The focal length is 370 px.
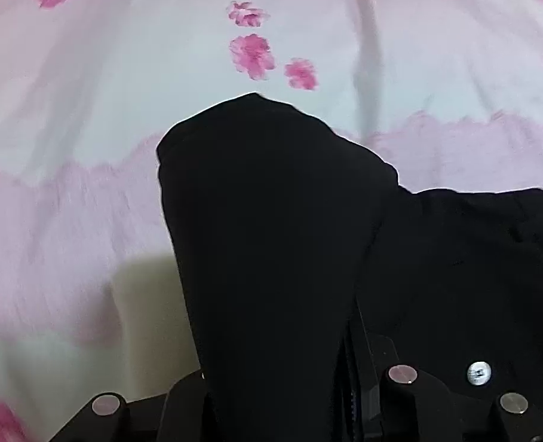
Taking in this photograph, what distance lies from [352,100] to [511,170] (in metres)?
0.219

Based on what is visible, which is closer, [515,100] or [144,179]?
[144,179]

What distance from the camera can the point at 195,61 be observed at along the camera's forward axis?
0.288 m

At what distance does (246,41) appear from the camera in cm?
30.7

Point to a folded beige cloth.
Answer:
(146, 314)

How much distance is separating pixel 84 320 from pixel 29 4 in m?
0.325

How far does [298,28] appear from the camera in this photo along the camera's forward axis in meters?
0.331

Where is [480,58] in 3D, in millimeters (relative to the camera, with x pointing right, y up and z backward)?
(275, 217, -397)

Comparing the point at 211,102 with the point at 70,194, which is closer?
the point at 70,194

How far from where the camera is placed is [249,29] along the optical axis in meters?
0.313

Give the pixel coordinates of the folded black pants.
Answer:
(290, 260)

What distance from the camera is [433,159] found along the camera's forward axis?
34.2 centimetres

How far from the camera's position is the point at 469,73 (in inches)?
15.08

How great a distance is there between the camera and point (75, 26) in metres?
0.278

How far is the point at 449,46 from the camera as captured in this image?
1.259ft

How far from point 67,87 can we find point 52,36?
7.4 centimetres

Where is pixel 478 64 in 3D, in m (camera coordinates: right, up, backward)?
(0.268, 0.206, -0.393)

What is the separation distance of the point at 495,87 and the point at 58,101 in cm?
49.4

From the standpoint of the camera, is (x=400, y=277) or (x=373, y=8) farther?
(x=373, y=8)
